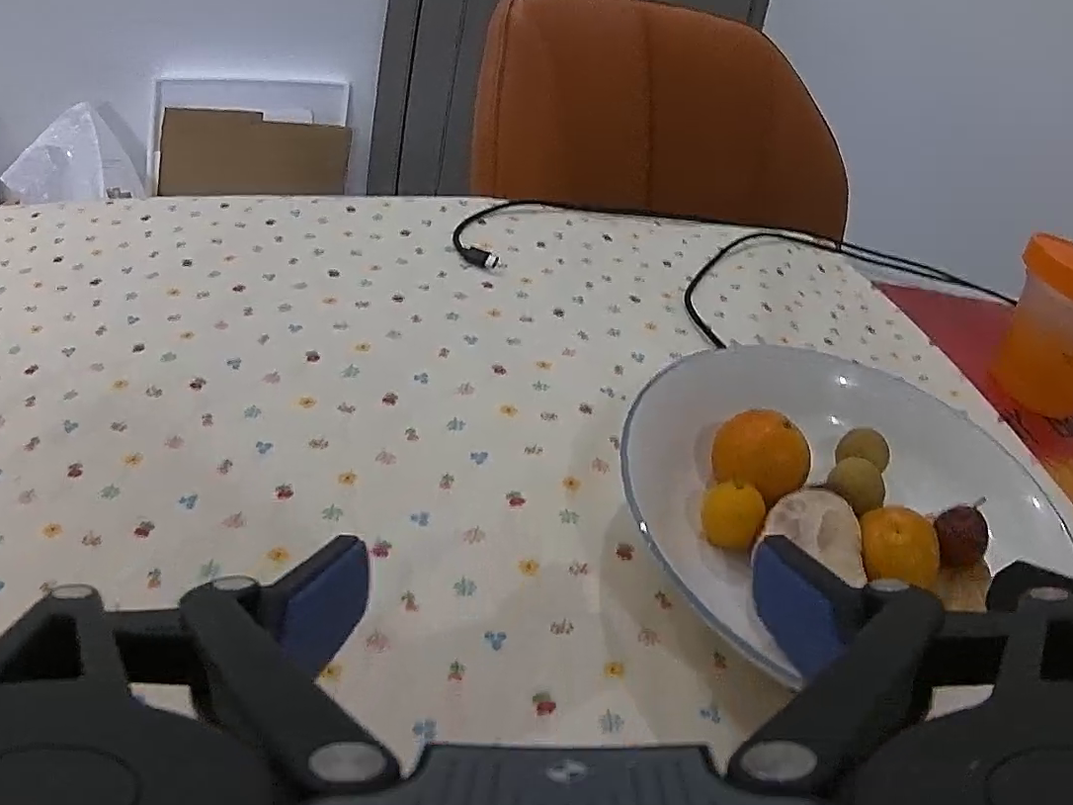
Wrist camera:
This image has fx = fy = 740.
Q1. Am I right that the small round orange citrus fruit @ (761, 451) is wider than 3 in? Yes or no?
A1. no

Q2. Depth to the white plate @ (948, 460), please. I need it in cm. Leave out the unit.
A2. 31.8

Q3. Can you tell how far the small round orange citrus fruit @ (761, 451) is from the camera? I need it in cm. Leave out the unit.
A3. 27.9

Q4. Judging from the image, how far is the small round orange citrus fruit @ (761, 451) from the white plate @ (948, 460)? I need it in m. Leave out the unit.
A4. 0.115

